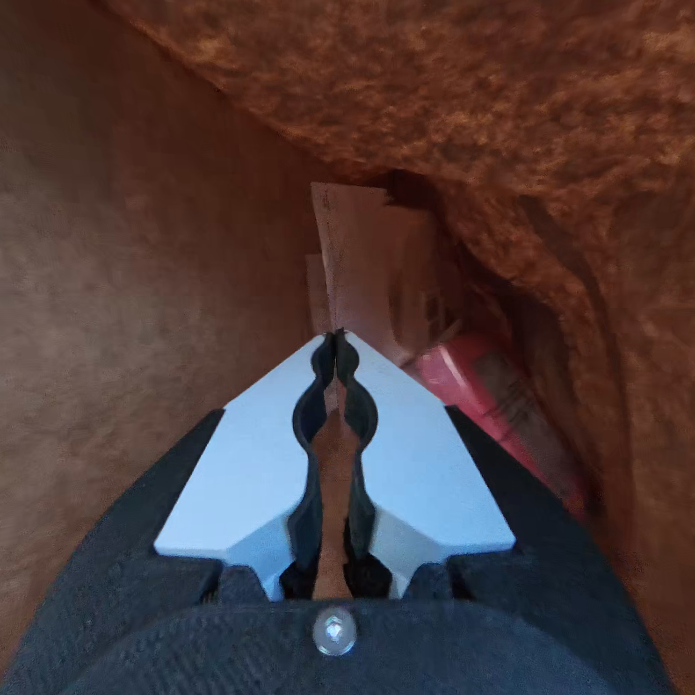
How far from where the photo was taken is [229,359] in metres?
0.144

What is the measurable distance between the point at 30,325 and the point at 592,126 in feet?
0.528

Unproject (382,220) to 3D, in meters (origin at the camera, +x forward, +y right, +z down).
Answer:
(0.208, 0.018, -0.067)

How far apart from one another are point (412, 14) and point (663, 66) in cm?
5.7

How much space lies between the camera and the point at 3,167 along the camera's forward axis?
0.086 meters

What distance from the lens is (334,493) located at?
19.2 centimetres

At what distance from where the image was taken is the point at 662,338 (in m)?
0.128

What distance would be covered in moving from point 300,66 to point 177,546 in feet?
0.423

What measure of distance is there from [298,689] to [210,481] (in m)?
0.040

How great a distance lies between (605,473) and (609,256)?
14.0cm

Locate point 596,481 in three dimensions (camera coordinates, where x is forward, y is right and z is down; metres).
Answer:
(0.308, 0.204, 0.112)

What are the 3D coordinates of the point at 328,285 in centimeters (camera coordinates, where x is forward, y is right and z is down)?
(17.5, -0.9, -2.7)

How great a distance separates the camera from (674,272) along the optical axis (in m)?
0.116

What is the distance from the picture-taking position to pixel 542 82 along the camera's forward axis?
0.104 metres

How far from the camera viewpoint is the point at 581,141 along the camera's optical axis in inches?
4.77

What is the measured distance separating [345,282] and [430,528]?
0.135 metres

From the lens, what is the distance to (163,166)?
0.400 feet

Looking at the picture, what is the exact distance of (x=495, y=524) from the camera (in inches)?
2.61
